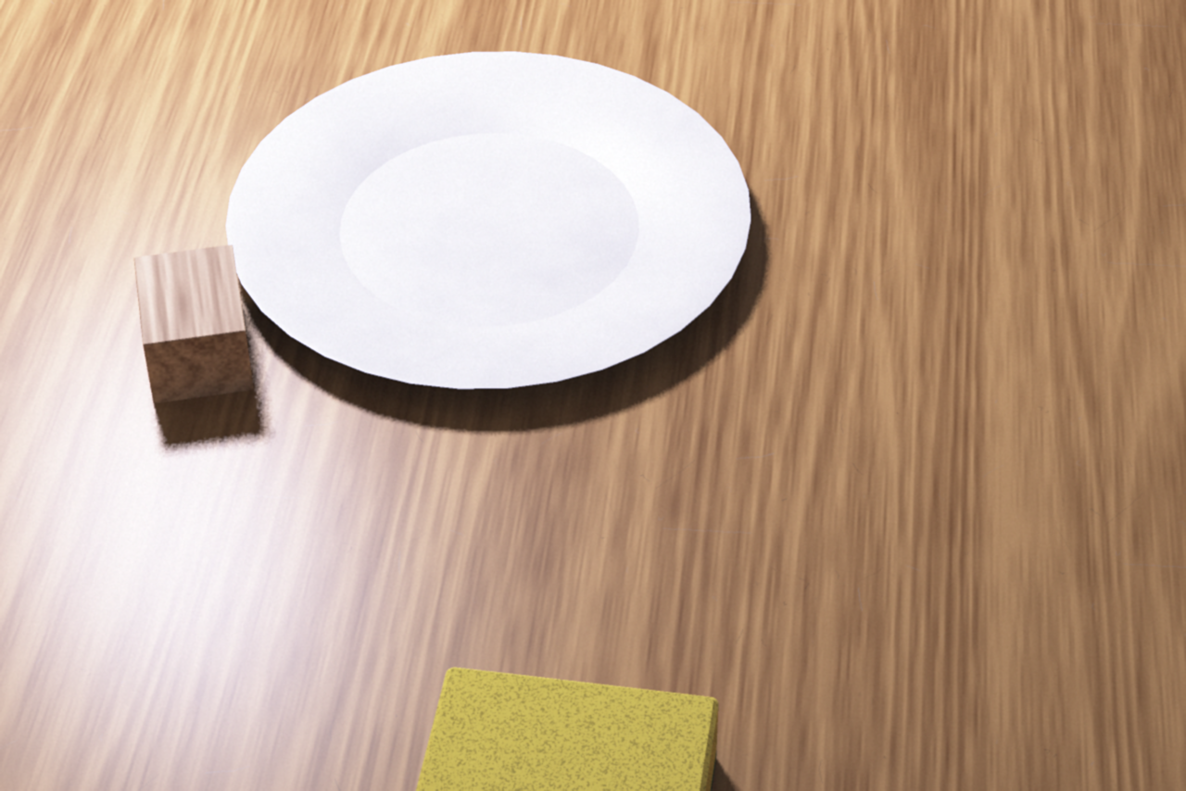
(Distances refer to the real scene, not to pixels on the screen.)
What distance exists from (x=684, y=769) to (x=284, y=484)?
0.253 meters

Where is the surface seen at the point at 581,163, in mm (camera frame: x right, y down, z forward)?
(-6, -115, 1263)

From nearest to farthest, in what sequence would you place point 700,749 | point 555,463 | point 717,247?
point 700,749
point 555,463
point 717,247

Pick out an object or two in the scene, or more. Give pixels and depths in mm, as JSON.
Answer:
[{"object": "plate", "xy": [488, 219], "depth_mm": 1232}]

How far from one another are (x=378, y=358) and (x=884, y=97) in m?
0.324

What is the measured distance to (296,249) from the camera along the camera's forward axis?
1207 mm

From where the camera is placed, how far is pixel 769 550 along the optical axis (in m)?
1.080

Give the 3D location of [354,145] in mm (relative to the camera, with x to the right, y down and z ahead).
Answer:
(-119, -124, 1266)

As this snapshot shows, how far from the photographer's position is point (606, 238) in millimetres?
1221

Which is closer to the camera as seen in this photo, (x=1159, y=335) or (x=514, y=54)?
(x=1159, y=335)

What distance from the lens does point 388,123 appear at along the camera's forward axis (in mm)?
1278

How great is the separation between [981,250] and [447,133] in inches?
10.79

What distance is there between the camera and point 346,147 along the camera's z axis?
1.264m

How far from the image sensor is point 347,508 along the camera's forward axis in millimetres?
1100

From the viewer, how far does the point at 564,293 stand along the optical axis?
3.915ft

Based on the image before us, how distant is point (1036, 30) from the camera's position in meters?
1.347

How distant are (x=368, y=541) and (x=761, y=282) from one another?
241mm

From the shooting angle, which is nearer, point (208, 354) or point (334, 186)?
point (208, 354)
